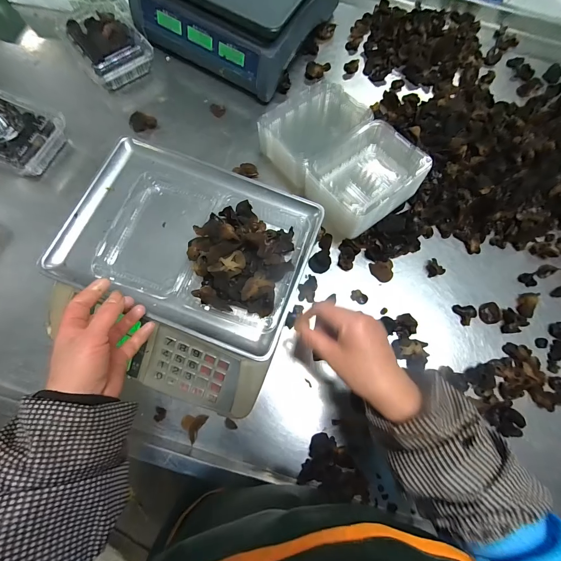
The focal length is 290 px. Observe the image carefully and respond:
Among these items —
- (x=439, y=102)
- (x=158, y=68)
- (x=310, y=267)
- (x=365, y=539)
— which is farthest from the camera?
(x=158, y=68)

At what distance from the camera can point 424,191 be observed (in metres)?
0.552

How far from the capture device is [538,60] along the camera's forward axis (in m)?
0.664

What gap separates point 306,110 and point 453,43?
1.274 ft

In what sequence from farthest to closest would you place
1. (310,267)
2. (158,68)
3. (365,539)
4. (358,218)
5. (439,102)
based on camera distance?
(158,68) > (439,102) > (310,267) > (358,218) > (365,539)

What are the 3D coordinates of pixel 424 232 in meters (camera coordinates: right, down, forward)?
(0.270, -0.089, 0.552)

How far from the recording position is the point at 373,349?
290 millimetres

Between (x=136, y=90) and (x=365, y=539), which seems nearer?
(x=365, y=539)

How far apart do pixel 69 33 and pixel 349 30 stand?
577mm

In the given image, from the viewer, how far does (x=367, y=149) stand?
0.530m

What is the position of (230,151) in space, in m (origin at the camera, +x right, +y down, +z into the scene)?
(-0.099, -0.256, 0.587)

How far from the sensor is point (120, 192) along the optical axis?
0.439 m

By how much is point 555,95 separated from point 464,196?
0.318 meters

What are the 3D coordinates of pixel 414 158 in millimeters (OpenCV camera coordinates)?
(225, -204, 496)

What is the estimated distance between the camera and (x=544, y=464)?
461 millimetres

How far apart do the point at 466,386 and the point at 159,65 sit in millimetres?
873

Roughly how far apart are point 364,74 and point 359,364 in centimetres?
64.8

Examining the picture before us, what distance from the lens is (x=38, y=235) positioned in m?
0.527

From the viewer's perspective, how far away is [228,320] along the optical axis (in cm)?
40.0

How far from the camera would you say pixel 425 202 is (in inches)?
21.91

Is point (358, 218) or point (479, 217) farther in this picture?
point (479, 217)

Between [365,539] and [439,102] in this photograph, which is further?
[439,102]

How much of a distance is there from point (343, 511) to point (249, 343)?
0.207 m
